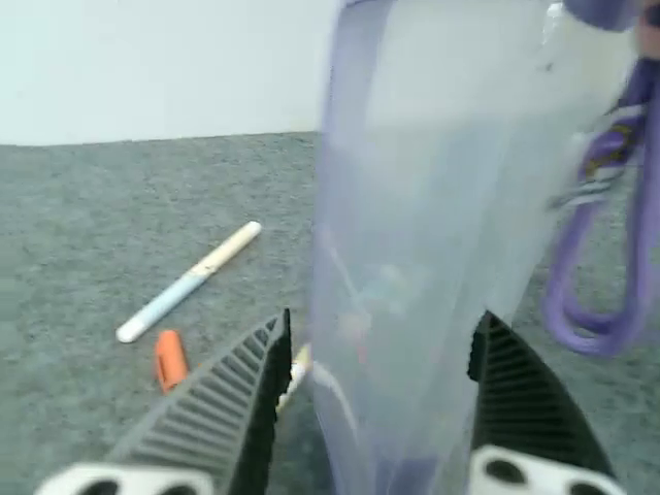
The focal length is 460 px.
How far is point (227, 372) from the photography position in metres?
0.10

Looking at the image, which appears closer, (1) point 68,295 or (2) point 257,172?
(1) point 68,295

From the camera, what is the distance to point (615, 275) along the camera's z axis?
406 mm

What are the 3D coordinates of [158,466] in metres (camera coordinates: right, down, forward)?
(-0.028, 0.036, 0.077)

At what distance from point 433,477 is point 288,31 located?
405 mm

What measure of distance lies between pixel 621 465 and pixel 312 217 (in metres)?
0.28

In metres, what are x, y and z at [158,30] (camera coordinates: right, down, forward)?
(-0.151, -0.194, 0.416)

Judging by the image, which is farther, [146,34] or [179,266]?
[146,34]

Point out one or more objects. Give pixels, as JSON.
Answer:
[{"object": "purple cord", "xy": [608, 259]}, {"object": "pouch", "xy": [413, 249]}]

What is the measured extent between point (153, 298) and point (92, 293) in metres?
0.04

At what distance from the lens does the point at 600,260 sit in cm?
41.9

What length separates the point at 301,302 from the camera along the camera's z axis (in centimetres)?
33.7

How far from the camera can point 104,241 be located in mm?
356

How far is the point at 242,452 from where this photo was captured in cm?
8.2

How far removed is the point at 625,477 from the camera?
27.0cm

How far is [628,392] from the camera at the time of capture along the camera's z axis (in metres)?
0.32

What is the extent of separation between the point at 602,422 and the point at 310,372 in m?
0.19

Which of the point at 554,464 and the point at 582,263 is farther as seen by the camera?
the point at 582,263
